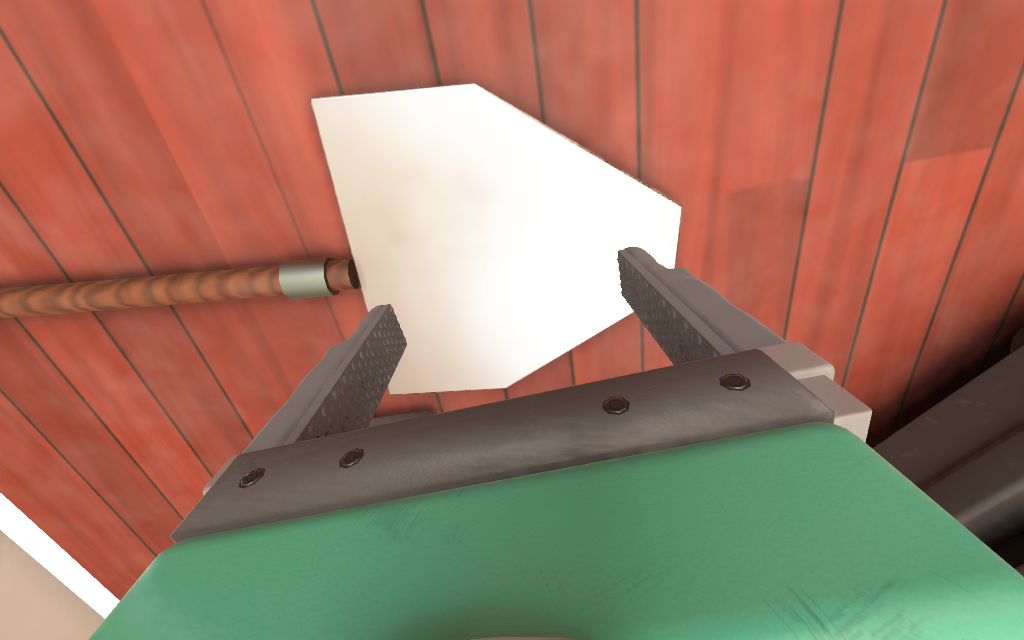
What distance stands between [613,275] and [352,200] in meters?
0.19

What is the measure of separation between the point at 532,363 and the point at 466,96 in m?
0.19

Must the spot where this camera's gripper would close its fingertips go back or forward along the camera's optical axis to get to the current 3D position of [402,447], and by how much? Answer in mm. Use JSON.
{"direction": "back", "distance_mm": 114}

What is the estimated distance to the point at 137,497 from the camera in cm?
38.0

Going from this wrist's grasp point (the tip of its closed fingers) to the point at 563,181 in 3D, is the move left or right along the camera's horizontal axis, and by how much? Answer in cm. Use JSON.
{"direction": "right", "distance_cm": 3.6}

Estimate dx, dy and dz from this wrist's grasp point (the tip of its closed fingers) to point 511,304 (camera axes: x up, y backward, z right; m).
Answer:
(0.002, -0.098, 0.002)

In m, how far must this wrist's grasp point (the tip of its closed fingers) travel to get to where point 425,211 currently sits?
0.11

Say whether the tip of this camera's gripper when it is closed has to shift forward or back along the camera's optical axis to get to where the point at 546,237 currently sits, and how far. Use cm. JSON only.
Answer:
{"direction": "forward", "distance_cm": 7.5}

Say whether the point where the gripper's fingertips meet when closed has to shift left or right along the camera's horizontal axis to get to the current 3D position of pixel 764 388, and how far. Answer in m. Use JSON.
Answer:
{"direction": "right", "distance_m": 0.045}

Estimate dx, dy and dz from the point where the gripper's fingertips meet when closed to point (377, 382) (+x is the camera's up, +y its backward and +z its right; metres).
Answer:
(-0.035, 0.033, -0.051)

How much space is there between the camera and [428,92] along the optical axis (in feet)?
0.73

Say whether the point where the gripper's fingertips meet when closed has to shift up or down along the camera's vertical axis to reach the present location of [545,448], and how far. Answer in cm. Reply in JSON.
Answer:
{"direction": "down", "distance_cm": 3.1}

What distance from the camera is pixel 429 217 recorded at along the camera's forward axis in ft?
0.84

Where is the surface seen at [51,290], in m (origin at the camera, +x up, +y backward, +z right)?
(0.020, -0.263, -0.320)

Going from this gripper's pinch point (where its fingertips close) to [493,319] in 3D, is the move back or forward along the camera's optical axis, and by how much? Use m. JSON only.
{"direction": "forward", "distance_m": 0.103}

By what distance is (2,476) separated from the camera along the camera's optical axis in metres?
0.36

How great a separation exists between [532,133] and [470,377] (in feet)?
0.61

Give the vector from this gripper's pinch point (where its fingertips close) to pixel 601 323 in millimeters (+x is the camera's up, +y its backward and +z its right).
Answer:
(-13, -104, 71)

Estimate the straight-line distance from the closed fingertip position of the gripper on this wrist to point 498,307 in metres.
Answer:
0.10

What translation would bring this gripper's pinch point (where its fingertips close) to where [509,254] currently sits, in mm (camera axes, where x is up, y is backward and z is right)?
(36, -81, 1)
